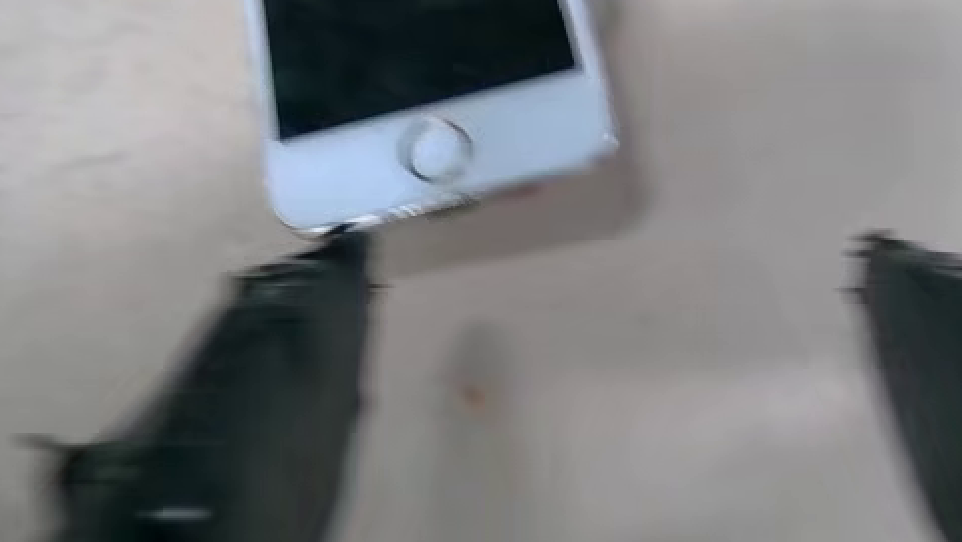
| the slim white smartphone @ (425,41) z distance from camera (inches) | 5 |
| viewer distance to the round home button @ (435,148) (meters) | 0.12 |
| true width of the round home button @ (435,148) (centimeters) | 1 |
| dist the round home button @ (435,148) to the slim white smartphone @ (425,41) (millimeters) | 18 |
